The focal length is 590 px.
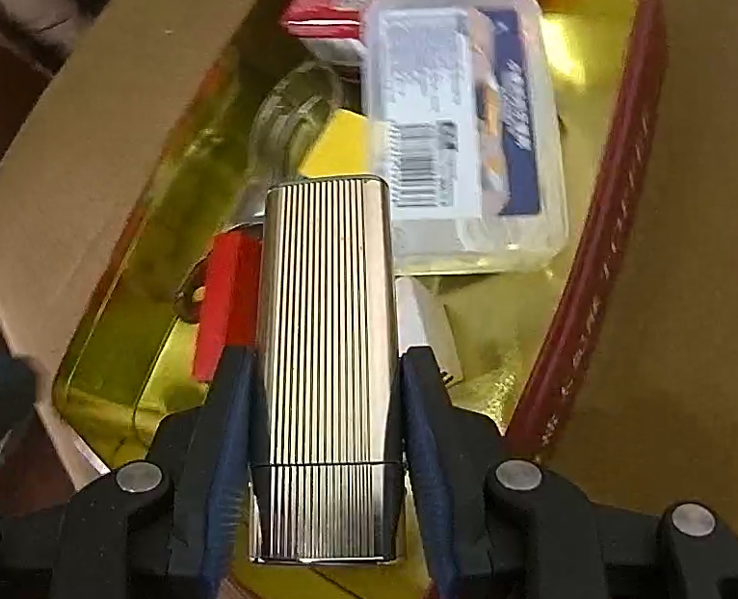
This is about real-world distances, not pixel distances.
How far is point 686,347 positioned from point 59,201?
1.352 ft

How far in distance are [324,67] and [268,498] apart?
0.22 m

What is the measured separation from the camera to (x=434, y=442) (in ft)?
0.31

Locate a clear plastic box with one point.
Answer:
[460, 109]

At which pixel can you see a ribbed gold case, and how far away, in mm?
(327, 330), 116 mm

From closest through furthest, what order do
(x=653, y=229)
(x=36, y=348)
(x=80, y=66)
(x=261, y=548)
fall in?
(x=261, y=548), (x=653, y=229), (x=36, y=348), (x=80, y=66)

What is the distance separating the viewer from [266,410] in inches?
4.35

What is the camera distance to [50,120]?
0.47 metres

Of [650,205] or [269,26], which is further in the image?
[269,26]

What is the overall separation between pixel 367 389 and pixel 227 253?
12.4 centimetres

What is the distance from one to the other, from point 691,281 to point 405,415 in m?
0.13

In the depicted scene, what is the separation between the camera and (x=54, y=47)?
2.649ft

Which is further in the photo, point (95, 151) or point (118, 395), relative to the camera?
point (95, 151)

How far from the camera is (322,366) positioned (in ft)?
0.37

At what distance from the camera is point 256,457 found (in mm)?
108

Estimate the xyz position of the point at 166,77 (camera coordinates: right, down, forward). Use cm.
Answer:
(-14.6, -15.8, 38.9)

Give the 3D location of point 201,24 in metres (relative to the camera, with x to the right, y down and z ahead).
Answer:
(-0.124, -0.203, 0.396)

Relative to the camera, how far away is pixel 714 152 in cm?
19.0

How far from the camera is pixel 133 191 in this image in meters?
0.35
